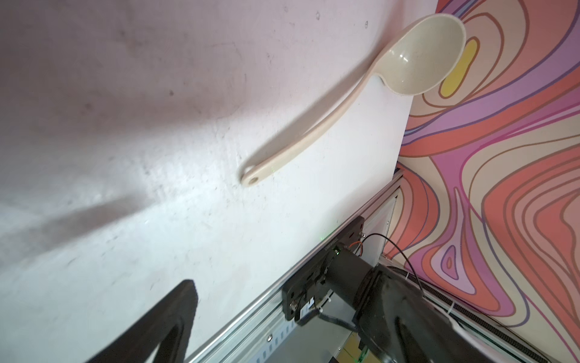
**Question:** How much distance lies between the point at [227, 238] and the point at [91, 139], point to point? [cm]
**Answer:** 11.2

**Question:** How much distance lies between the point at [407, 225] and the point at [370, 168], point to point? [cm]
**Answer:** 28.2

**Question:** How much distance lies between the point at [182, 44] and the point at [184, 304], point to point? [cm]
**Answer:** 12.1

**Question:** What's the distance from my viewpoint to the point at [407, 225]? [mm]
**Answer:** 532

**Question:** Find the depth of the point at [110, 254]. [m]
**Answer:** 0.119

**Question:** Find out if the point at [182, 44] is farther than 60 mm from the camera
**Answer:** Yes

